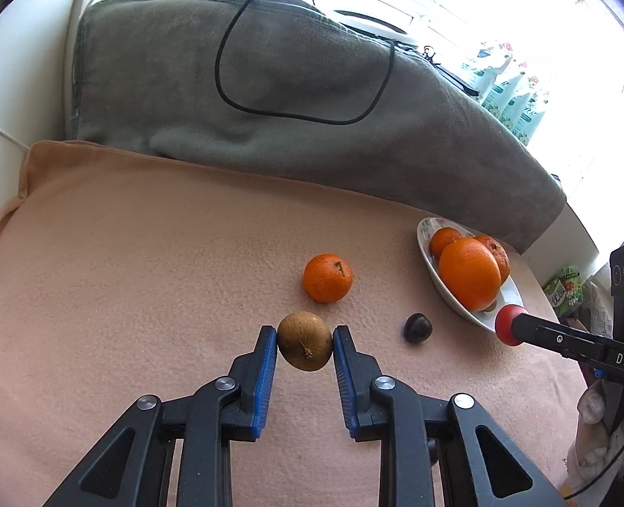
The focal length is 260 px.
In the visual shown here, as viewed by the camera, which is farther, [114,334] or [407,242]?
[407,242]

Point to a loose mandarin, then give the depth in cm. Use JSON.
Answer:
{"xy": [326, 277], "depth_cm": 18.3}

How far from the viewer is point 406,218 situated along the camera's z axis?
324mm

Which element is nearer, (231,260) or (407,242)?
(231,260)

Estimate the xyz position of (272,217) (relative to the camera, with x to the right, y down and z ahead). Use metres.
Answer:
(-0.037, -0.034, 0.245)

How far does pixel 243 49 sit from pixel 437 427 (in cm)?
27.6

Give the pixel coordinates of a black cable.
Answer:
(218, 83)

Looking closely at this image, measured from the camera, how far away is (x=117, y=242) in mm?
165

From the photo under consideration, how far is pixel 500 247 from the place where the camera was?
0.26m

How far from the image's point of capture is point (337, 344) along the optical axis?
0.10m

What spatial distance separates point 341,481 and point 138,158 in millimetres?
325

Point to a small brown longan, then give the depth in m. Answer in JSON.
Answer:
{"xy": [305, 340], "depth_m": 0.112}

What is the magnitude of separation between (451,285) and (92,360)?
29.2 cm

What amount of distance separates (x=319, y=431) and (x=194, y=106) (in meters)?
0.29

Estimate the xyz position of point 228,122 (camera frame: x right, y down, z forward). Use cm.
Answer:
(-8.2, -13.2, 23.1)

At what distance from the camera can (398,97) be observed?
0.755 ft

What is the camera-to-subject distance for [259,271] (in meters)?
0.20

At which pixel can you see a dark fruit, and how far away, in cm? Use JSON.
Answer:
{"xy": [417, 327], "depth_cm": 19.4}

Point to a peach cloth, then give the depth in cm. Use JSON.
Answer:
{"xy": [139, 259], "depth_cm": 16.4}

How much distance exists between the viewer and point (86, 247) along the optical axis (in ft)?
0.49

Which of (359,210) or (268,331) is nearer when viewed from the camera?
(268,331)

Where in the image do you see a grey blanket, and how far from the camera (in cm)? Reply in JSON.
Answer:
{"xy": [267, 88], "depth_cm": 20.8}

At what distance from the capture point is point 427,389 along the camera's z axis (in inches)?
6.64
